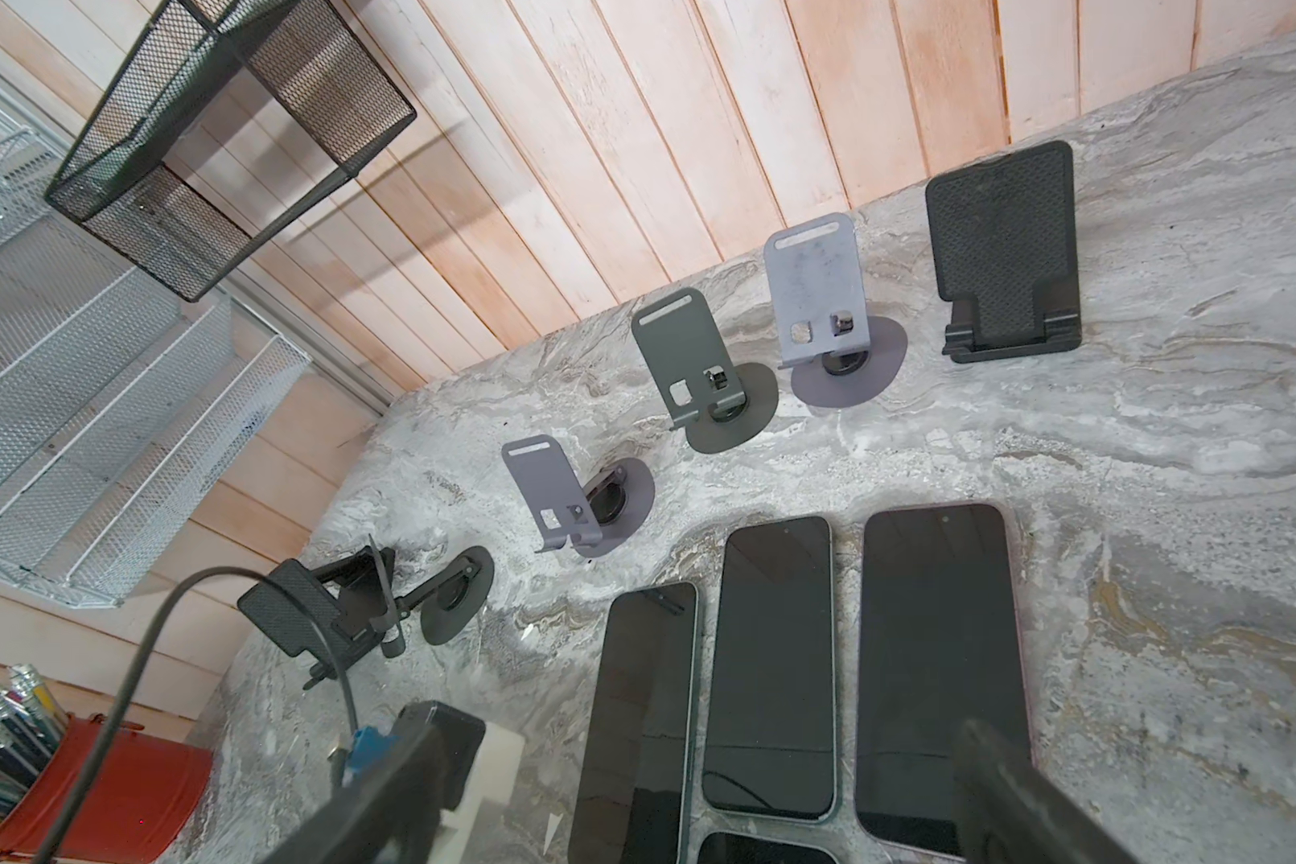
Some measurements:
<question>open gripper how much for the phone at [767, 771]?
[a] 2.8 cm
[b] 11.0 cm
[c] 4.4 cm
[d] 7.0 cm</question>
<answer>d</answer>
